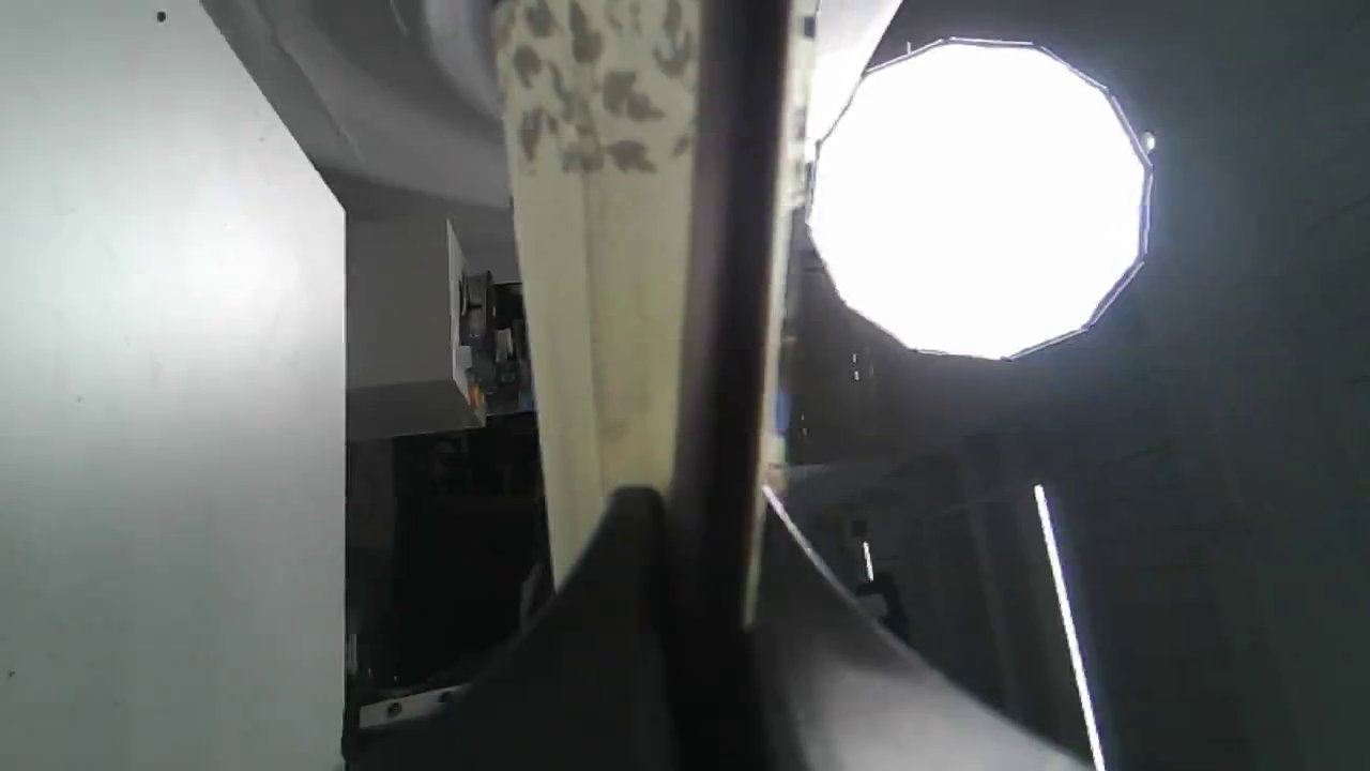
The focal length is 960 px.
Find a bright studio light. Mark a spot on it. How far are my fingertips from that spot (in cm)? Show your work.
Where the fingertips would meet: at (688, 562), depth ≈ 12.2 cm
Bright studio light: at (977, 210), depth ≈ 310.2 cm
Ahead = object depth - fingertip depth = 310.2 - 12.2 = 298.0 cm
Right of the fingertips ≈ 97.2 cm
Down from the fingertips ≈ -41.0 cm
Distance = √(ahead² + right² + down²) = √(298.0² + 97.2² + (-41.0)²) = 316.1 cm
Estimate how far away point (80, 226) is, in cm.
32.3
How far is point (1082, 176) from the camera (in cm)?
303.3
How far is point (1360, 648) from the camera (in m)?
3.570
